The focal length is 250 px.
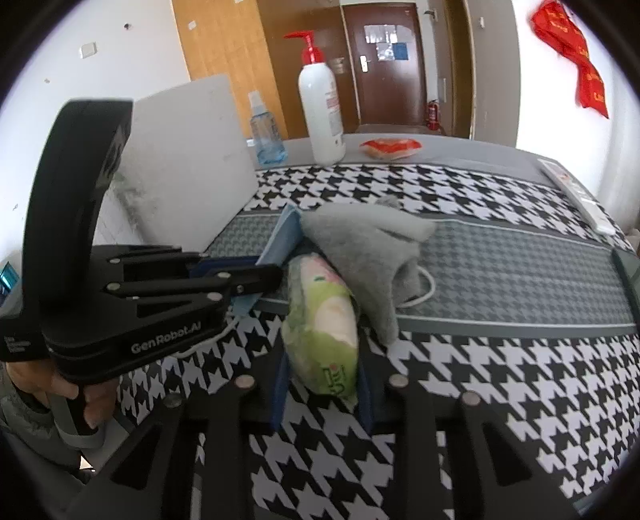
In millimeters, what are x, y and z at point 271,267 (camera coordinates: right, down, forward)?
(-32, -3, 158)

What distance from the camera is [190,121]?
0.172 m

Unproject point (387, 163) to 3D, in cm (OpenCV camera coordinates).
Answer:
(9.0, -14.7, 30.0)

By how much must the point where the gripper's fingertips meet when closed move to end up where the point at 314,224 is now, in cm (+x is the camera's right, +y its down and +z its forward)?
(-0.5, -6.6, 1.9)

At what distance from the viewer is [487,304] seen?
0.439ft

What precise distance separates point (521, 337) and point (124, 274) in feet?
0.809

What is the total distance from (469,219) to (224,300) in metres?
0.213

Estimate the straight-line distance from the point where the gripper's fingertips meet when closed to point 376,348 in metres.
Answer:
0.031

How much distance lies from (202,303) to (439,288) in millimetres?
142

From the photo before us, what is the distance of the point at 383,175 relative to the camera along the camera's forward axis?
0.276 meters

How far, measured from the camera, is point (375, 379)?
8.1cm

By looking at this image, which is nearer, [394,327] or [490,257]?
[394,327]

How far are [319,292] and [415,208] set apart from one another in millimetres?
155

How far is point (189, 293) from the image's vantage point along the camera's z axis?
4.24 inches

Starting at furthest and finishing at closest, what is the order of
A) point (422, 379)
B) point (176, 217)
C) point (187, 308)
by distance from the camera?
1. point (176, 217)
2. point (422, 379)
3. point (187, 308)

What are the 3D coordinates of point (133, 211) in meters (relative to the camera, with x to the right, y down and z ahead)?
(-0.146, -0.048, 0.145)

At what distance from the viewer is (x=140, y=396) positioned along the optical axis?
0.124m

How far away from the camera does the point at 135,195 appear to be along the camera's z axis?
143mm

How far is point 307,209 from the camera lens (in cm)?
24.6

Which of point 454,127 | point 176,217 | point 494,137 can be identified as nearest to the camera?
point 176,217

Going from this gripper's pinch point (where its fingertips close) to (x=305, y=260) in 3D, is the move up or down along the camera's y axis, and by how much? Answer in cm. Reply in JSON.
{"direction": "up", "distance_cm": 4.4}

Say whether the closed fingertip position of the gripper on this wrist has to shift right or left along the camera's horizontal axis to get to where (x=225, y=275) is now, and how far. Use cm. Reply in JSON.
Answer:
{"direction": "left", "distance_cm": 5.5}

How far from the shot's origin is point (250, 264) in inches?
6.27

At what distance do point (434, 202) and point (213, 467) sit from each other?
0.257m

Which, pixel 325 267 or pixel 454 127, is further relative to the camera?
pixel 454 127

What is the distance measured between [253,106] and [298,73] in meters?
1.449

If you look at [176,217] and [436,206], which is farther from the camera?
[436,206]
